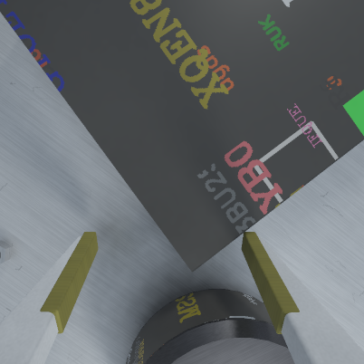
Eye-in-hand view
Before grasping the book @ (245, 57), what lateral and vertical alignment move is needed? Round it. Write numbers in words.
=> Right three centimetres and up seven centimetres
